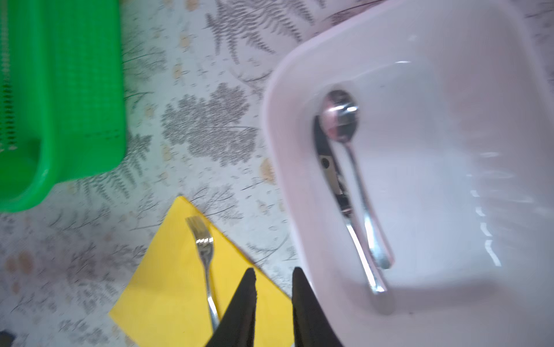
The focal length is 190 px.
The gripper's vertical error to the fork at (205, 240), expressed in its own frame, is 9.1cm down.
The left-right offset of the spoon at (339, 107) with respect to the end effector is 5.9cm right.
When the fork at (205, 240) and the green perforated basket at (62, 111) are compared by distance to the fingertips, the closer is the fork.
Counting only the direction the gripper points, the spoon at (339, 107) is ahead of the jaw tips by 11.2cm.
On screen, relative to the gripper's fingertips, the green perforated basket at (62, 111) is higher.
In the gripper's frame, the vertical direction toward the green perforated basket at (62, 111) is up.
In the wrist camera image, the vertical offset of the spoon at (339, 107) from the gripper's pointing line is 5.6cm up.
